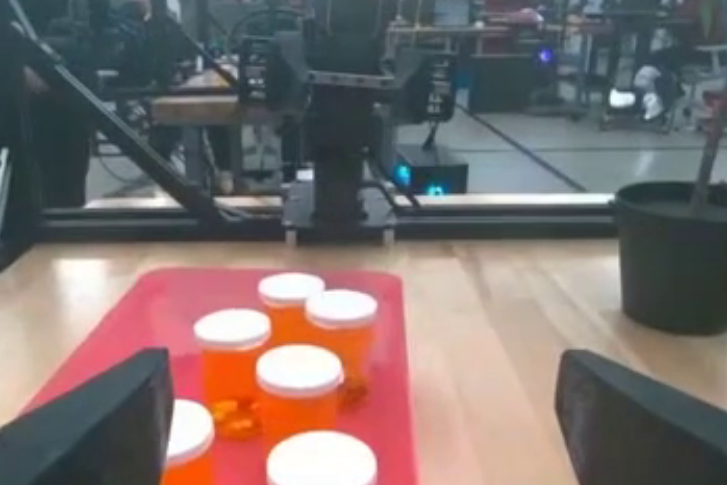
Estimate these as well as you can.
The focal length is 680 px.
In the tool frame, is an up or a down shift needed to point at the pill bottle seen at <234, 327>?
down
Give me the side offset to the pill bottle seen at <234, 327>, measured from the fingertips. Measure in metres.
0.050 m left
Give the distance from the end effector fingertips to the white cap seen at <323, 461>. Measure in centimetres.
about 18.4 cm
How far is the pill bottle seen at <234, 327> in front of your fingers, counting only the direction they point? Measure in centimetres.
about 26.8 cm
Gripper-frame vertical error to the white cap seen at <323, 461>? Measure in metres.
0.115 m down
